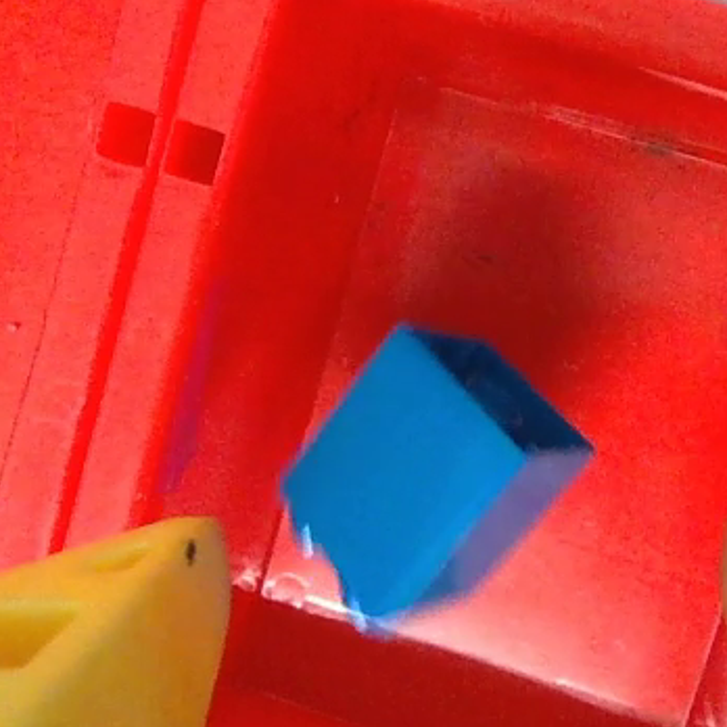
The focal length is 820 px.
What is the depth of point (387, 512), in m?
0.13
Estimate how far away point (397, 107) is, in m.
0.17
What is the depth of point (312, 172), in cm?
13.1
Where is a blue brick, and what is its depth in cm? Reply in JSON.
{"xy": [443, 456], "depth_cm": 12.7}
